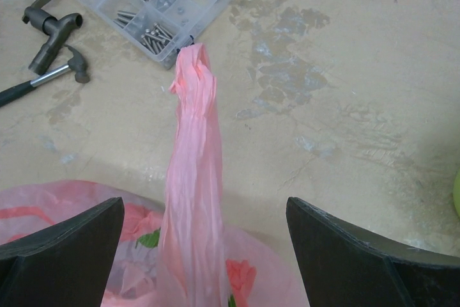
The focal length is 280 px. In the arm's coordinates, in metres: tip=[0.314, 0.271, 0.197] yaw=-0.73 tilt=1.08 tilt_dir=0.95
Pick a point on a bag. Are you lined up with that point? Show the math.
Bag: pixel (191, 262)
Going straight down, the gripper lands at: (204, 206)
Error right in the picture ≈ -0.003 m
Error up in the picture ≈ -0.027 m
Picture right, in the arm's axes = (cos(yaw), sin(yaw)) = (cos(-0.73), sin(-0.73)) = (0.745, -0.667)
Picture up, in the arm's axes = (-sin(yaw), cos(yaw)) = (0.667, 0.745)
Move = error right * picture right + error up * picture up = -0.003 * (0.745, -0.667) + (-0.027) * (0.667, 0.745) = (-0.020, -0.018) m
New position = tip + move = (0.314, 0.271) + (-0.020, -0.018) = (0.294, 0.253) m
Distance to move = sqrt((-0.020)^2 + (-0.018)^2) = 0.027 m
Lined up (within 0.02 m)? 0.027 >= 0.02, so no
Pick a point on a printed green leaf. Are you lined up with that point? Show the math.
Printed green leaf: pixel (149, 240)
Going straight down, the gripper lands at: (204, 206)
Error right in the picture ≈ -0.065 m
Error up in the picture ≈ -0.020 m
Picture right, in the arm's axes = (cos(yaw), sin(yaw)) = (cos(-0.73), sin(-0.73)) = (0.745, -0.667)
Picture up, in the arm's axes = (-sin(yaw), cos(yaw)) = (0.667, 0.745)
Move = error right * picture right + error up * picture up = -0.065 * (0.745, -0.667) + (-0.020) * (0.667, 0.745) = (-0.062, 0.028) m
New position = tip + move = (0.314, 0.271) + (-0.062, 0.028) = (0.252, 0.299) m
Distance to move = sqrt((-0.062)^2 + 0.028^2) = 0.068 m
Lined up (within 0.02 m)? 0.068 >= 0.02, so no
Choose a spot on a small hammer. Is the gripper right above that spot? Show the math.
Small hammer: pixel (77, 64)
Going straight down, the gripper lands at: (204, 206)
Error right in the picture ≈ -0.210 m
Error up in the picture ≈ 0.206 m
Picture right, in the arm's axes = (cos(yaw), sin(yaw)) = (cos(-0.73), sin(-0.73)) = (0.745, -0.667)
Picture up, in the arm's axes = (-sin(yaw), cos(yaw)) = (0.667, 0.745)
Move = error right * picture right + error up * picture up = -0.210 * (0.745, -0.667) + 0.206 * (0.667, 0.745) = (-0.019, 0.294) m
New position = tip + move = (0.314, 0.271) + (-0.019, 0.294) = (0.295, 0.565) m
Distance to move = sqrt((-0.019)^2 + 0.294^2) = 0.295 m
Lined up (within 0.02 m)? 0.295 >= 0.02, so no
